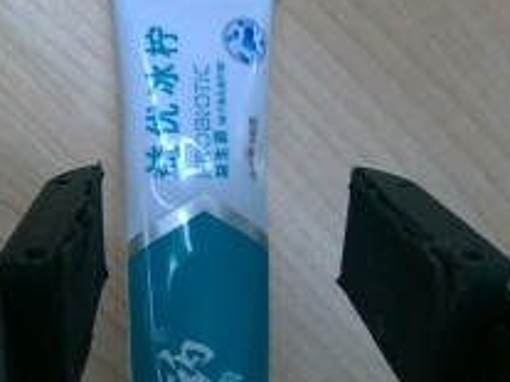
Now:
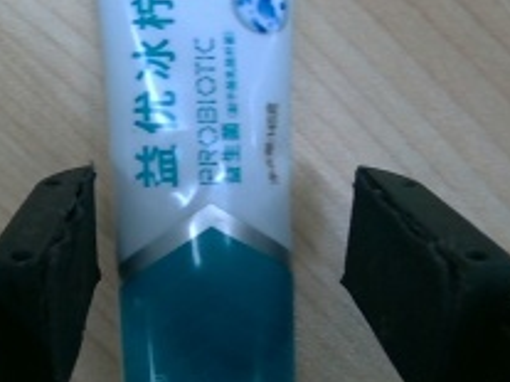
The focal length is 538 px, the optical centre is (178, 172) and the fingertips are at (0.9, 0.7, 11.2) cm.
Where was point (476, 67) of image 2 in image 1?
[413, 97]
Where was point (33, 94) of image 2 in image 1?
[59, 106]
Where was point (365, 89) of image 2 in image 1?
[326, 111]
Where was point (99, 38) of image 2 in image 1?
[116, 63]
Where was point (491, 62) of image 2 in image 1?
[425, 94]
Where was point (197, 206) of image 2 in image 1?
[194, 194]
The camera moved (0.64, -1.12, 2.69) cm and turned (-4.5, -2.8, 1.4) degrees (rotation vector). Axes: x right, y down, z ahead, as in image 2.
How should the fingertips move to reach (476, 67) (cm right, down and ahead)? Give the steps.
In image 1: (413, 97)
Lens distortion: small
With the camera's turn undone = (413, 97) rotated by (4.5, 2.8, -1.4) degrees = (446, 45)
Disparity in x = 446 − 476 = -30 px
Pixels from centre = 446 − 178 = 268 px
Depth = (focal length × move right − pixels from centre × move ahead) ÷ disparity = (538 × 0.64 − 268 × 2.69) ÷ (-30) = (344.32 − 720.92) ÷ (-30) = -376.6 ÷ (-30) = 12.6 cm
Right of the camera = (x − centre x) × depth ÷ focal length = (476 − 178) × 12.6 ÷ 538 = 7.0 cm
Down from the camera = (y − centre y) × depth ÷ focal length = (67 − 172) × 12.6 ÷ 538 = -2.5 cm
Offset = (right, down, depth) − fingertips = (7.0, -2.5, 12.6) − (0.9, 0.7, 11.2) = (6.1, -3.2, 1.4) cm
Between the fingers? no
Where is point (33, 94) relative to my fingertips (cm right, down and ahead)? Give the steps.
In image 1: (59, 106)
Lens distortion: small
With the camera's turn undone = (59, 106) rotated by (4.5, 2.8, -1.4) degrees = (83, 66)
Disparity in x = 83 − 33 = 50 px
Pixels from centre = 83 − 178 = -95 px
Depth = (focal length × move right − pixels from centre × move ahead) ÷ disparity = (538 × 0.64 − (-95) × 2.69) ÷ 50 = (344.32 − (-255.55)) ÷ 50 = 599.87 ÷ 50 = 12.0 cm
Right of the camera = (x − centre x) × depth ÷ focal length = (33 − 178) × 12.0 ÷ 538 = -3.2 cm
Down from the camera = (y − centre y) × depth ÷ focal length = (94 − 172) × 12.0 ÷ 538 = -1.7 cm
Offset = (right, down, depth) − fingertips = (-3.2, -1.7, 12.0) − (0.9, 0.7, 11.2) = (-4.1, -2.4, 0.8) cm
Between the fingers? no
